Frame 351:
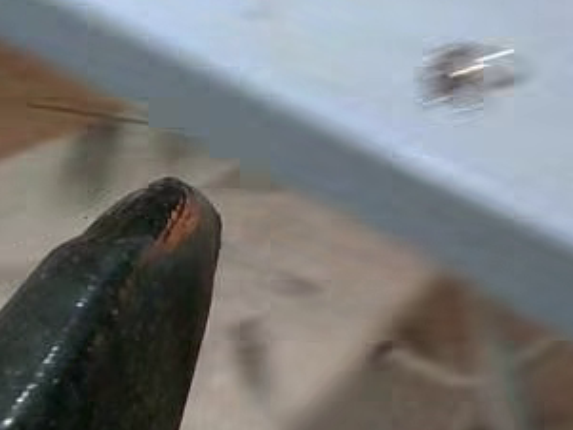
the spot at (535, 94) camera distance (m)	0.365
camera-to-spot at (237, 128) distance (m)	0.361
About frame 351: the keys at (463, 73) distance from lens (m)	0.372
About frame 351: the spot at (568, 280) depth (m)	0.285
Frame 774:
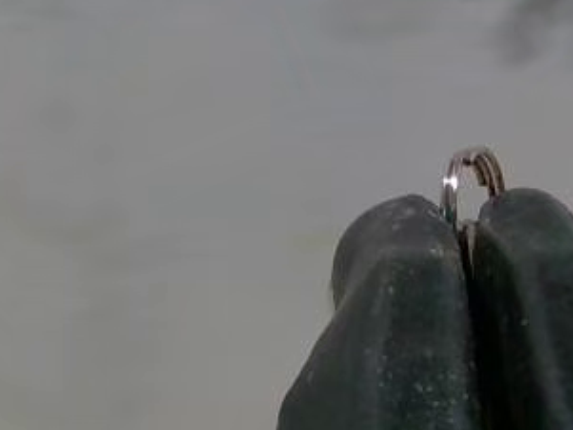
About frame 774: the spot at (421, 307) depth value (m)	0.068
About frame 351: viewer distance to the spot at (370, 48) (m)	0.383
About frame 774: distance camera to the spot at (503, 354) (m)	0.067
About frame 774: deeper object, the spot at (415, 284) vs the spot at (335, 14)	spot at (335, 14)
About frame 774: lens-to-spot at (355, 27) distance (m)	0.533
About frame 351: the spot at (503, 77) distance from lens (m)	0.376
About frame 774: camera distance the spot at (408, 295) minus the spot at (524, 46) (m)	-0.419
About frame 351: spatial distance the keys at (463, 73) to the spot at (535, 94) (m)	0.037
